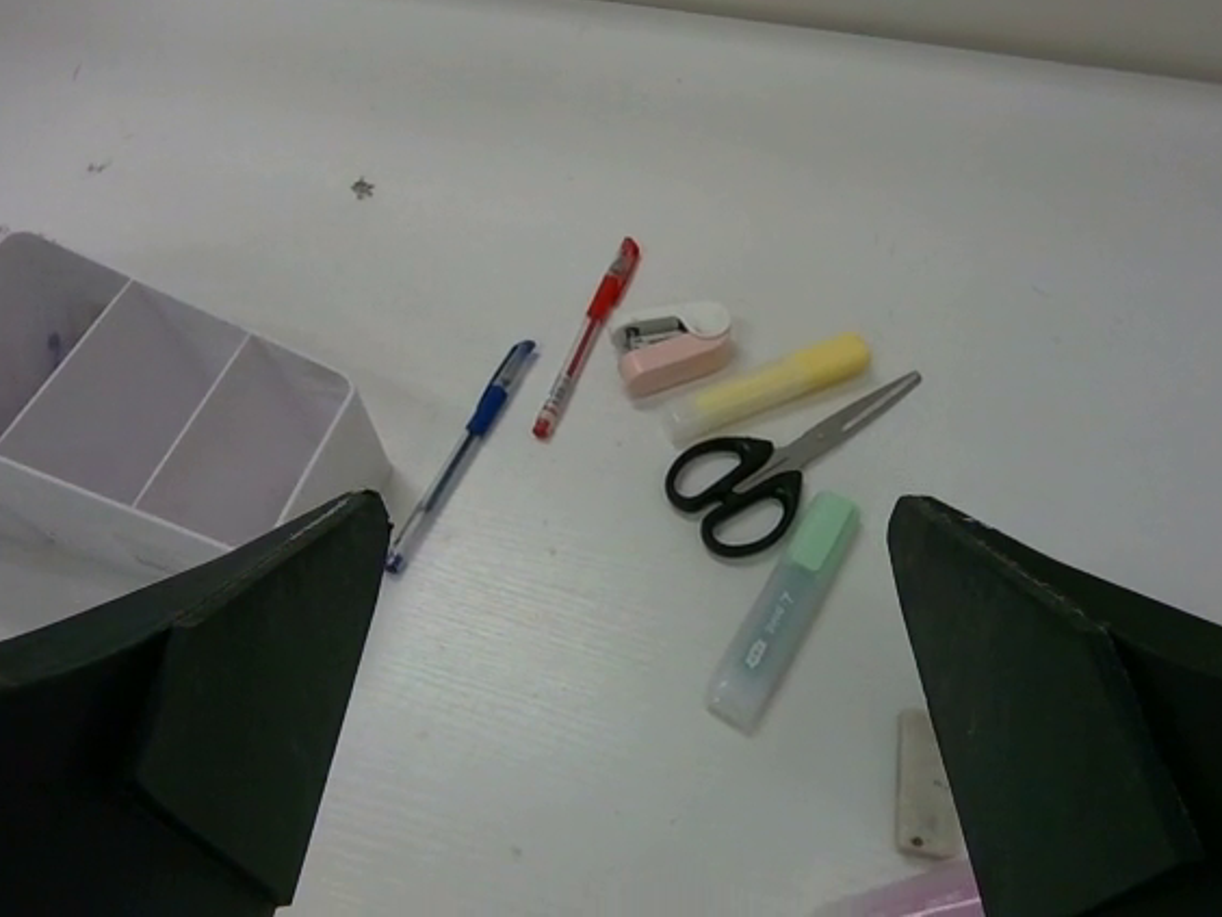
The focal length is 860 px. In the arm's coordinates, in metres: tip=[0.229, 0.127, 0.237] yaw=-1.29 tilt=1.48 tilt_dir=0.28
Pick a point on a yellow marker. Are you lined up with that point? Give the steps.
Yellow marker: pixel (820, 365)
Spot straight below the gripper: (658, 793)
Error right in the picture ≈ 0.087 m
Error up in the picture ≈ 0.206 m
Picture right, in the arm's axes = (cos(yaw), sin(yaw)) = (cos(-1.29), sin(-1.29)) = (0.277, -0.961)
Picture up, in the arm's axes = (-sin(yaw), cos(yaw)) = (0.961, 0.277)
Move = error right · picture right + error up · picture up = 0.087 · (0.277, -0.961) + 0.206 · (0.961, 0.277) = (0.222, -0.027) m
New position = tip + move = (0.229, 0.127) + (0.222, -0.027) = (0.451, 0.100) m
Distance to move = √(0.222² + (-0.027)²) = 0.224 m
Lined up (within 0.02 m)? 0.224 ≥ 0.02, so no
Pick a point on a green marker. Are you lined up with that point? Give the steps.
Green marker: pixel (765, 644)
Spot straight below the gripper: (658, 793)
Error right in the picture ≈ 0.048 m
Error up in the picture ≈ 0.058 m
Picture right, in the arm's axes = (cos(yaw), sin(yaw)) = (cos(-1.29), sin(-1.29)) = (0.277, -0.961)
Picture up, in the arm's axes = (-sin(yaw), cos(yaw)) = (0.961, 0.277)
Move = error right · picture right + error up · picture up = 0.048 · (0.277, -0.961) + 0.058 · (0.961, 0.277) = (0.069, -0.030) m
New position = tip + move = (0.229, 0.127) + (0.069, -0.030) = (0.298, 0.097) m
Distance to move = √(0.069² + (-0.030)²) = 0.075 m
Lined up (within 0.02 m)? 0.075 ≥ 0.02, so no
